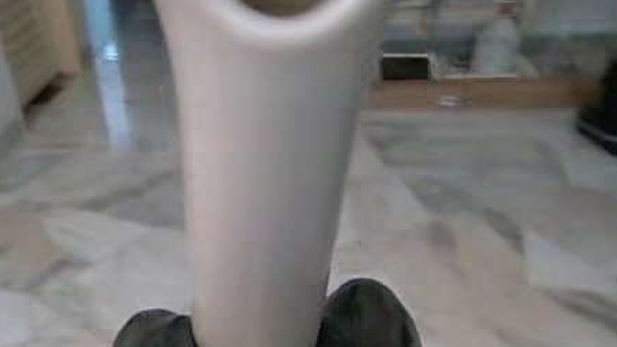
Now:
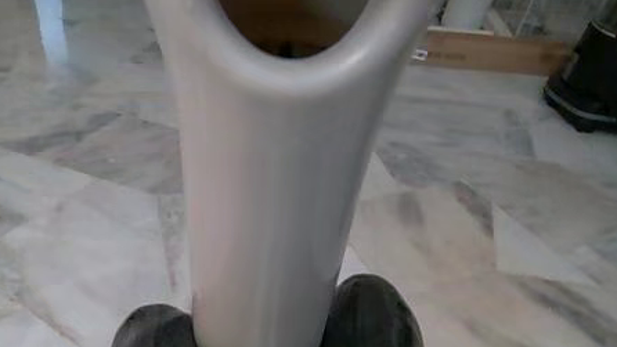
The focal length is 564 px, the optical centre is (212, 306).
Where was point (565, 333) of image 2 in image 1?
[599, 338]
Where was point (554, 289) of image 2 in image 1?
[587, 299]
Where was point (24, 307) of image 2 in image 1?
[91, 334]
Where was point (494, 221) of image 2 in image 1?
[526, 242]
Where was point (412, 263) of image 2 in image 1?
[444, 282]
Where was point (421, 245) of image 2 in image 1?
[452, 266]
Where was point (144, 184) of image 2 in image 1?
hidden
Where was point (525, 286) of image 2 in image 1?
[557, 298]
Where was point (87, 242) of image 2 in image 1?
[145, 279]
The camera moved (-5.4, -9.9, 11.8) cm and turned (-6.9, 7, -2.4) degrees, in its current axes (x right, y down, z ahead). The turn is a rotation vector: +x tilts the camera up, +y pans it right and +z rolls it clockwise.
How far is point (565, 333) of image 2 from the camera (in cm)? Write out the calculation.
Match in image 1: (599, 338)
Lens distortion: small
Corrected for the turn = (599, 338) rotated by (6.9, -7, 2.4) degrees = (505, 284)
Parallax in x = 505 - 565 = -60 px
Pixels from centre = 505 - 212 = 293 px
Depth = (focal length · move right - pixels from centre · move ahead) / parallax = (564 · (-5.4) - 293 · 11.8) / (-60) = (-3045.6 - 3457.4) / (-60) = -6503 / (-60) = 108.4 cm
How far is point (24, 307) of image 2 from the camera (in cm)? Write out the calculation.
Match in image 1: (91, 334)
Lens distortion: small
Corrected for the turn = (91, 334) rotated by (6.9, -7, 2.4) degrees = (17, 259)
Parallax in y = 259 - 307 = -48 px
Pixels from centre = 259 - 306 = -47 px
Depth = (focal length · move down - pixels from centre · move ahead) / parallax = (564 · (-9.9) - (-47) · 11.8) / (-48) = (-5583.6 - (-554.6)) / (-48) = -5029 / (-48) = 104.8 cm
